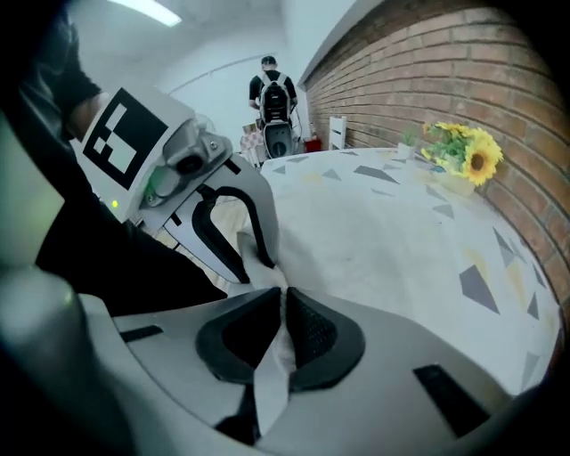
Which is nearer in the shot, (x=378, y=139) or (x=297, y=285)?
(x=297, y=285)

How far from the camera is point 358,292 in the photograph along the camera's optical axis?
0.117 m

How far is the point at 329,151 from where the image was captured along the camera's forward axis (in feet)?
1.529

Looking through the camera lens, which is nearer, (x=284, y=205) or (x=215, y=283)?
(x=284, y=205)

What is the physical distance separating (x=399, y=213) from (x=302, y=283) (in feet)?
0.635

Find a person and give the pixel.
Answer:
[272, 93]

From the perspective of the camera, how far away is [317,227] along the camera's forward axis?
0.635 ft

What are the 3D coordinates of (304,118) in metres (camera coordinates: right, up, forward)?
(0.319, 1.947, 2.094)

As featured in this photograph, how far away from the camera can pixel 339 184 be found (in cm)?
27.4

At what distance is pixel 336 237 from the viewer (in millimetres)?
174

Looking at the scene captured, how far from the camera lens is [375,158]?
0.370m

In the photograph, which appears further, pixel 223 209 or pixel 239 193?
pixel 223 209

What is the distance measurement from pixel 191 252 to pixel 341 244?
16.8cm

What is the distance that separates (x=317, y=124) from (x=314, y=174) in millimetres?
1926

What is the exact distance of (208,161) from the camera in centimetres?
8.8

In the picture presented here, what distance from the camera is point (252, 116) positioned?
83.05 inches

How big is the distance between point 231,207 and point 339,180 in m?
1.743

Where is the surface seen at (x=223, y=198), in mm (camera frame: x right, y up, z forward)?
(-1040, 436, 2062)
